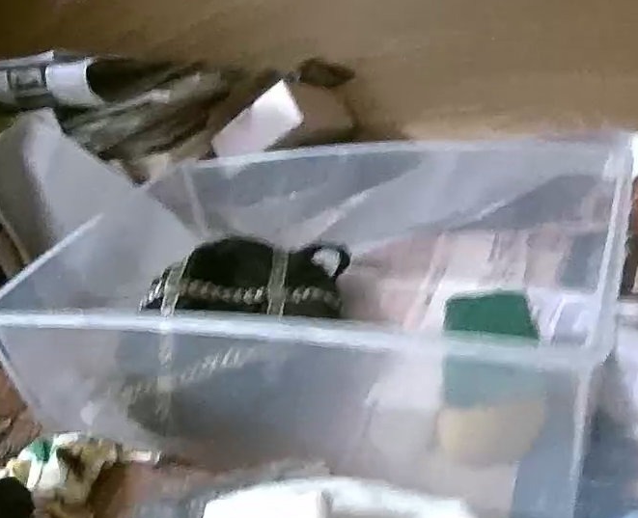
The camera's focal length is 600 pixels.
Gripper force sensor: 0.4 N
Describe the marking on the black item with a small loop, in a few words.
Pale, patterned crossing bands

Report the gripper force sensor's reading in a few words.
0.4 N

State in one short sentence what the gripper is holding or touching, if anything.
No gripper is clearly visible, so it can't be seen holding or touching anything.

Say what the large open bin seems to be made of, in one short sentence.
It seems to be made of clear plastic.

Which would the camera see as farther away: the surface at (16, 127) or the black striped pouch at (243, 286)? Use a full sentence.
Of the surface at (16, 127) and the black striped pouch at (243, 286), the one farther from the camera is the surface at (16, 127).

